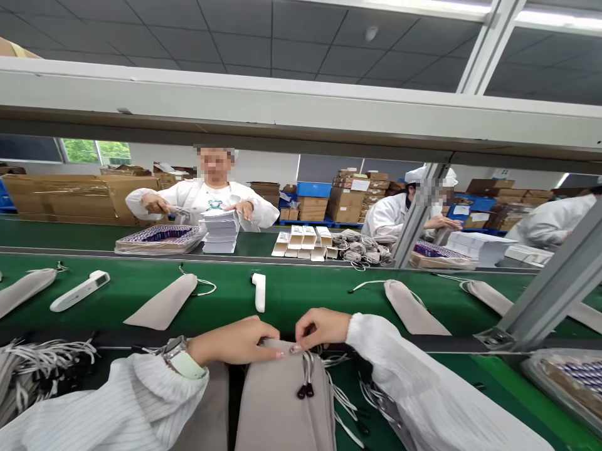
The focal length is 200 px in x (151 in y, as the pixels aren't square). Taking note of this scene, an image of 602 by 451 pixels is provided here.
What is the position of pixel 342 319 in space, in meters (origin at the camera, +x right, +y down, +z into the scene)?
(0.059, 0.183, 0.295)

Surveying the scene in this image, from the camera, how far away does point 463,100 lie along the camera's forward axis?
25.1 cm

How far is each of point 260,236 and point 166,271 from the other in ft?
1.802

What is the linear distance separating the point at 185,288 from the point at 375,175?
11.821 ft

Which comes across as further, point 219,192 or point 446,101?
point 219,192

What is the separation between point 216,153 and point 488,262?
1313 mm

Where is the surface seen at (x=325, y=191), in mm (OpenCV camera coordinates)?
(391, -784, 3461)

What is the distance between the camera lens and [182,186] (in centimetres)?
92.3

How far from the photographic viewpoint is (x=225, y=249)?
2.273 ft

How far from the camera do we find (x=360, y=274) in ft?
2.219

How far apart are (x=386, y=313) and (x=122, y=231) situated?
135.5 centimetres

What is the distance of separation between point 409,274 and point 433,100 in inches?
27.15

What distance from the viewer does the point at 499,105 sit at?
0.259 meters

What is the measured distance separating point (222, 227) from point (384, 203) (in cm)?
88.5

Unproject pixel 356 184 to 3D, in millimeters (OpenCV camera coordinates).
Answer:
(900, -908, 3414)

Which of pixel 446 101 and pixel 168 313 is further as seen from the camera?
pixel 168 313

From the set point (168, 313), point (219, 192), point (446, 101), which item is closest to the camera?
point (446, 101)

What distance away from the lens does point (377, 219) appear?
3.645 ft

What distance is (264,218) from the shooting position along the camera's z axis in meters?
0.876

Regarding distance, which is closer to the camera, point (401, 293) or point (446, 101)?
point (446, 101)

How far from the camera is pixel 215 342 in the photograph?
8.36 inches

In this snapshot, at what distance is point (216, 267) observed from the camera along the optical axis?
593mm

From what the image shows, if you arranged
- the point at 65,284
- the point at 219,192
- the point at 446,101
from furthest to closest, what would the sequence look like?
the point at 219,192, the point at 65,284, the point at 446,101
